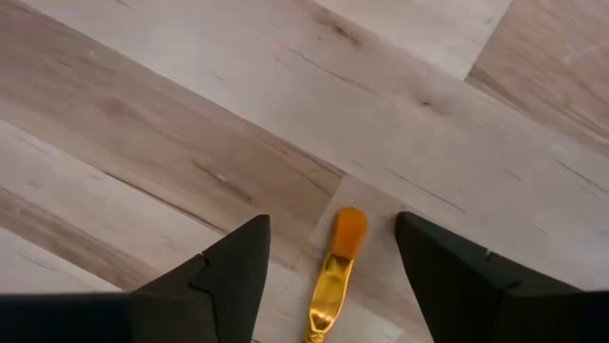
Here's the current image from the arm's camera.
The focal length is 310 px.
Q1. The surface at column 84, row 254 and the surface at column 263, row 48: distance? A rough figure will do.
A1. 10 cm

Q2. Say the depth of the surface at column 127, row 115. A rough figure will do.
A2. 10 cm

Q3. What is the Euclidean distance between the surface at column 127, row 115 and the surface at column 575, row 122? A rough figure will do.
A3. 14 cm

Q4. Check whether the distance from the camera to the surface at column 84, row 254 exceeds 5 cm. (yes/no)
A4. yes

Q5. What distance is the surface at column 263, row 48 from the camera at? A rough figure will do.
A5. 9 cm

Q6. If I'm looking through this camera, how far away is the surface at column 49, row 32? A rough figure will do.
A6. 10 cm

Q7. distance camera the surface at column 575, row 122
A rough figure will do.
A7. 9 cm

